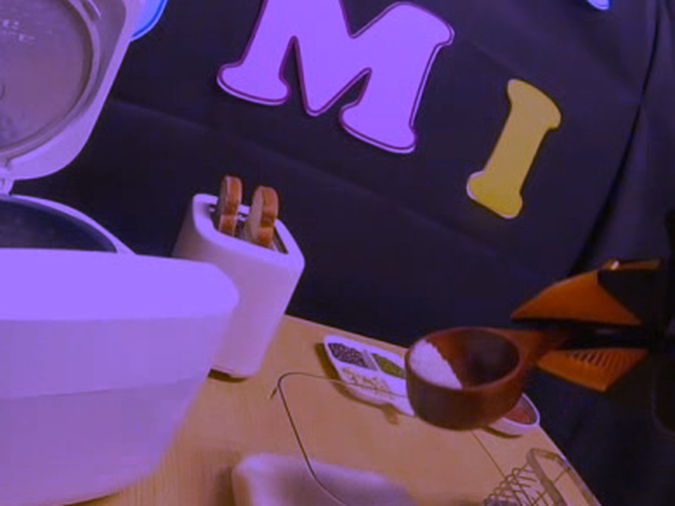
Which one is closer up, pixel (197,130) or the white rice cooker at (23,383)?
white rice cooker at (23,383)

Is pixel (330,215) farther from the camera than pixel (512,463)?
Yes.

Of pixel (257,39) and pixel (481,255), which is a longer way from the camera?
pixel (481,255)

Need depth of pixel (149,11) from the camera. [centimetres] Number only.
73.5

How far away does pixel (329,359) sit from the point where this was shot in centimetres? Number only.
78.6

